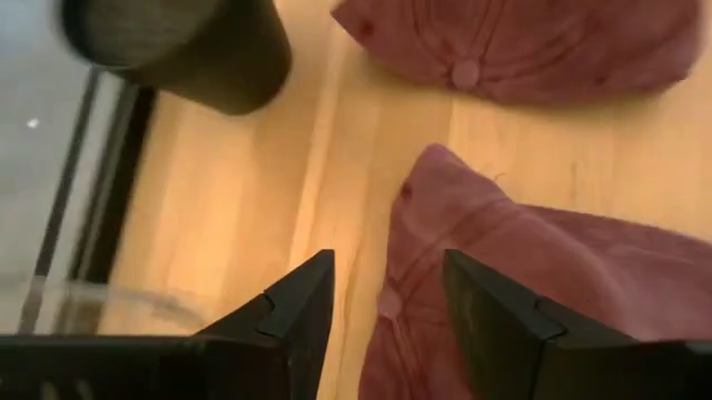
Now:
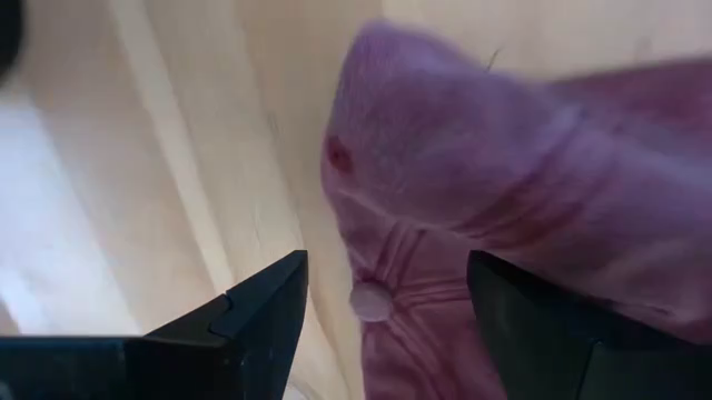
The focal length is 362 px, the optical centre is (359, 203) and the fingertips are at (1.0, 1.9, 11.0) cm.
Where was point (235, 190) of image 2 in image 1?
[334, 204]
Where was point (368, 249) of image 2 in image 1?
[401, 266]
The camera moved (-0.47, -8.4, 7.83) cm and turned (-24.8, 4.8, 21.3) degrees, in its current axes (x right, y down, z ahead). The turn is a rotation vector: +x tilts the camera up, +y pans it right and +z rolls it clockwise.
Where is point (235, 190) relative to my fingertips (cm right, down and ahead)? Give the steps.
Same point in image 1: (334, 204)
Lens distortion: small
With the camera's turn undone = (334, 204) rotated by (24.8, -4.8, -21.3) degrees = (271, 57)
Shift in y = 57 - 190 = -133 px
Pixels from centre = 57 - 203 = -146 px
Depth = (focal length * move down - pixels from centre * move ahead) / shift = (362 * (-8.4) - (-146) * 7.83) / (-133) = (-3040.8 - (-1143.18)) / (-133) = -1897.62 / (-133) = 14.3 cm
Right of the camera = (x - centre x) * depth / focal length = (235 - 359) * 14.3 / 362 = -4.9 cm
Down from the camera = (y - centre y) * depth / focal length = (190 - 203) * 14.3 / 362 = -0.5 cm
From the fingertips = (right, down, depth) - fingertips = (-4.9, -0.5, 14.3) - (1.0, 1.9, 11.0) = (-5.9, -2.4, 3.3) cm
If I closed now, would that point be between the fingertips? no
